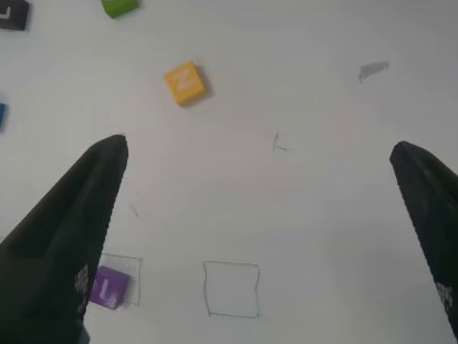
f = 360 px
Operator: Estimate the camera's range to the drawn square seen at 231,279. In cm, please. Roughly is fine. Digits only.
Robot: 32
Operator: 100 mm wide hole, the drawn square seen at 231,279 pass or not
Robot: yes
